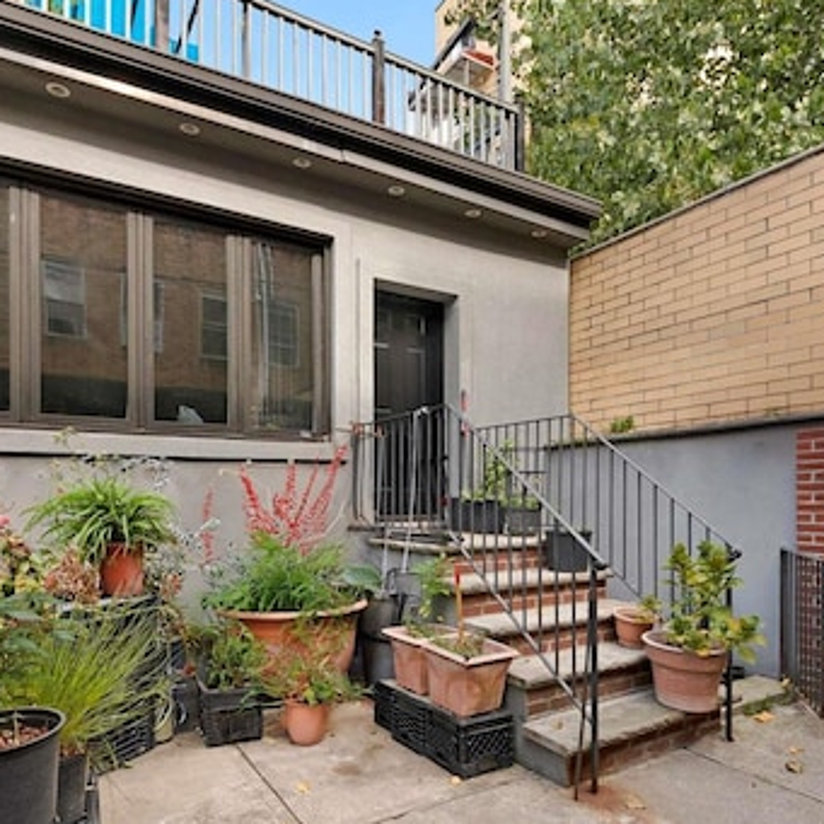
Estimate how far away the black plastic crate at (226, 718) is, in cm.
339.1
